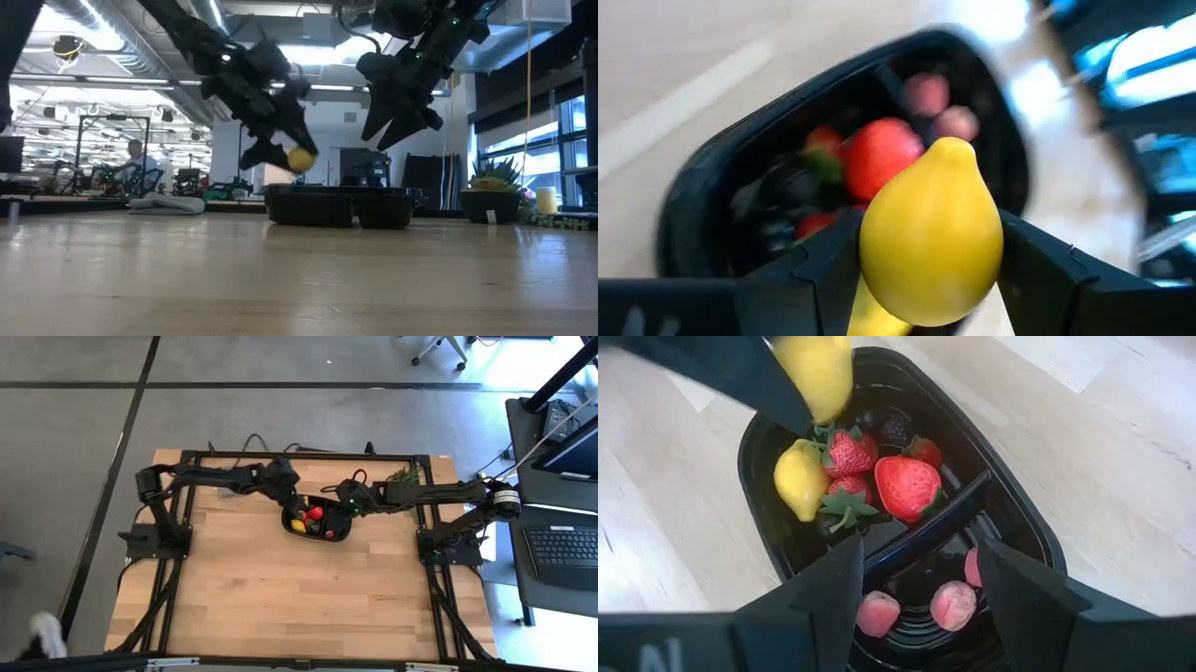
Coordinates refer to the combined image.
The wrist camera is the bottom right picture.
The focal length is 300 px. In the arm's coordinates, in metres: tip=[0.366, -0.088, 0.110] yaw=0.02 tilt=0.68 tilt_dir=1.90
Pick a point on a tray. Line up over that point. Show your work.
Tray: pixel (755, 443)
Going straight down, the gripper lands at: (949, 572)
Offset right in the picture ≈ -0.137 m
Offset up in the picture ≈ 0.094 m
Picture right, in the arm's axes = (cos(yaw), sin(yaw)) = (cos(0.02), sin(0.02)) = (1.000, 0.020)
Picture up, in the arm's axes = (-sin(yaw), cos(yaw)) = (-0.020, 1.000)
Move = offset right · picture right + offset up · picture up = -0.137 · (1.000, 0.020) + 0.094 · (-0.020, 1.000) = (-0.139, 0.091) m
Goal = tip + move = (0.366, -0.088) + (-0.139, 0.091) = (0.227, 0.003) m
Distance to move = √((-0.139)² + 0.091²) = 0.166 m
Lined up before moving (within 0.02 m)? 0.166 ≥ 0.02, so no
